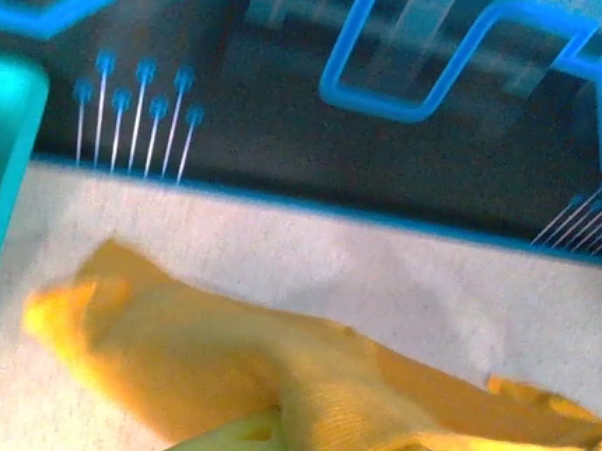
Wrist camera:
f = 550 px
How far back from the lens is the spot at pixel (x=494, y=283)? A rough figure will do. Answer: Around 27 in.
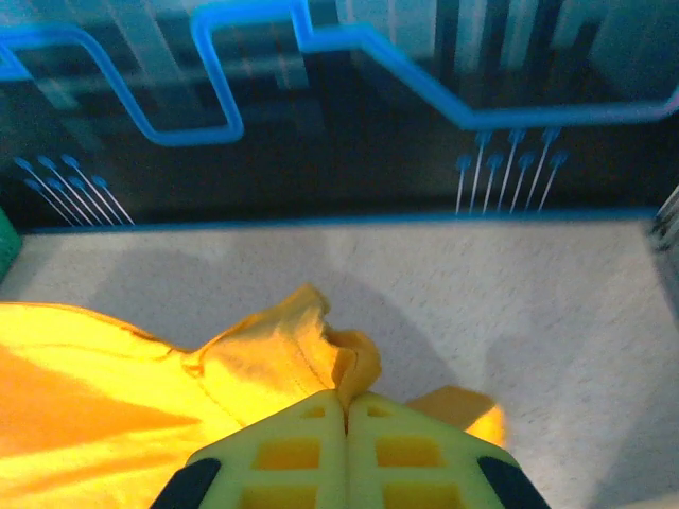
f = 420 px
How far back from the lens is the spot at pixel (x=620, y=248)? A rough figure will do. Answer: Around 20 in.
